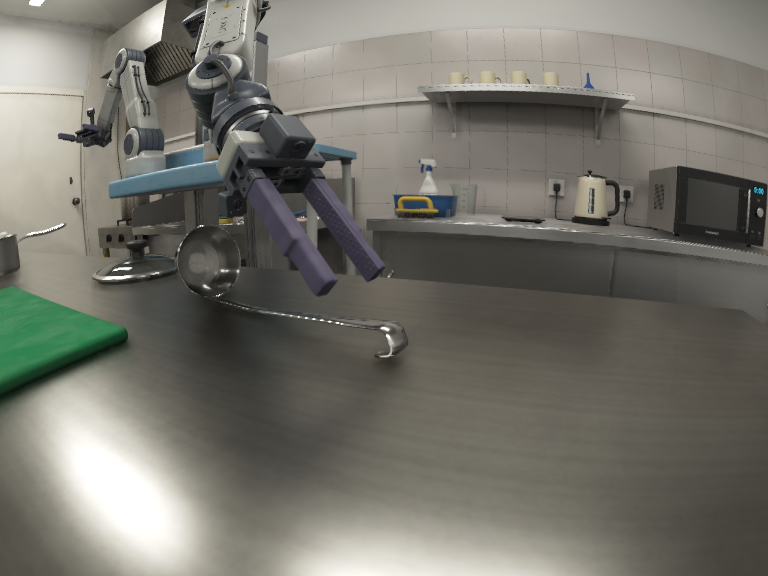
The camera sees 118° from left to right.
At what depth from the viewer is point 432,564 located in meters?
0.10

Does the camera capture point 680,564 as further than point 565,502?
No

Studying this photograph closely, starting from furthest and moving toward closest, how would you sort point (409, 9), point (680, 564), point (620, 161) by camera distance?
point (409, 9) > point (620, 161) > point (680, 564)

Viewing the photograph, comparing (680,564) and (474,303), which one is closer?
(680,564)

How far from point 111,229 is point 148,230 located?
20.19 inches

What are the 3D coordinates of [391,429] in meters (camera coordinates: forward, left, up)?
(0.181, -0.004, -0.072)

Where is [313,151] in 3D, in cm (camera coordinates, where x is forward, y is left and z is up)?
(30.9, 6.2, 12.0)

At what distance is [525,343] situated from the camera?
11.23 inches

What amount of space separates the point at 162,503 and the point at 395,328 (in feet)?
0.58

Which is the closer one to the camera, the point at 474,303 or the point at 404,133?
the point at 474,303

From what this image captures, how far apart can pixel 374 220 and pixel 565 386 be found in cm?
121.9

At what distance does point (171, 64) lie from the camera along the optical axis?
2.25 metres

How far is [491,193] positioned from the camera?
1837 mm

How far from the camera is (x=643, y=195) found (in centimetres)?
155.2

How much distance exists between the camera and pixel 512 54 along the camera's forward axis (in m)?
1.61

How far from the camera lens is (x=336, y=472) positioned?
5.84 inches

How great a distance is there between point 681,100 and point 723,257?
101.0cm

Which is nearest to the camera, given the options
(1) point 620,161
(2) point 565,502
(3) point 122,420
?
(2) point 565,502

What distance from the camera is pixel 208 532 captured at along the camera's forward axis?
107mm

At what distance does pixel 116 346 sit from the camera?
0.26 metres

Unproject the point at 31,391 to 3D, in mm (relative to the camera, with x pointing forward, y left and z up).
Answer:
(174, 252, -74)

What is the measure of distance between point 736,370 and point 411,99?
1962 mm

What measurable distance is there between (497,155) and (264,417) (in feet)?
6.15
